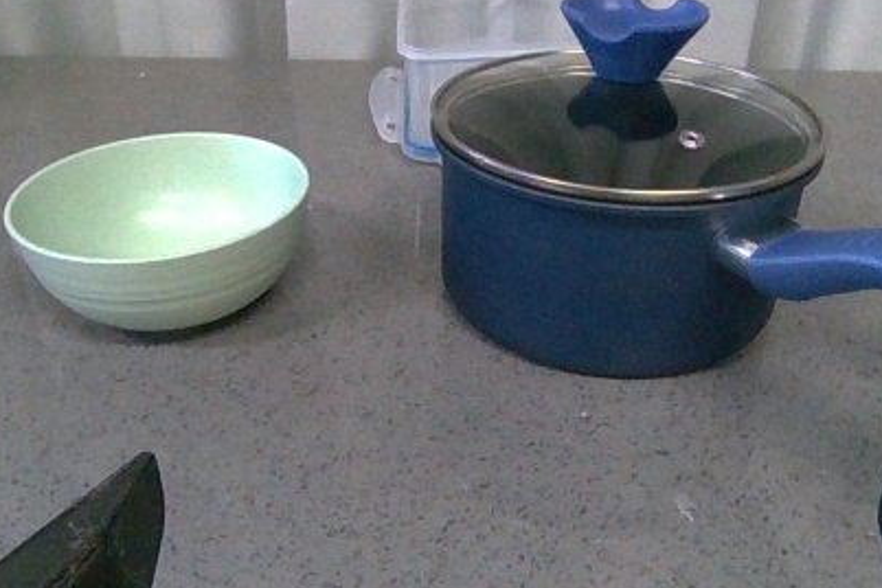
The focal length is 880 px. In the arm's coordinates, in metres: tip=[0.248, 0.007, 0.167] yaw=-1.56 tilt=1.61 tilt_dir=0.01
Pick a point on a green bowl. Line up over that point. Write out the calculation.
Green bowl: pixel (159, 231)
Where the gripper would land: below the image
Offset right in the image ≈ -0.153 m
Offset up in the image ≈ 0.336 m
Image right, in the arm's axes = (cos(yaw), sin(yaw)) = (cos(-1.56), sin(-1.56)) = (0.011, -1.000)
Image up, in the arm's axes = (-sin(yaw), cos(yaw)) = (1.000, 0.011)
Move = offset right × image right + offset up × image up = -0.153 × (0.011, -1.000) + 0.336 × (1.000, 0.011) = (0.334, 0.157) m
Target = tip + move = (0.248, 0.007) + (0.334, 0.157) = (0.582, 0.164) m
Distance to move = √(0.334² + 0.157²) = 0.369 m
Lined up before the move (within 0.02 m)? 0.369 ≥ 0.02, so no
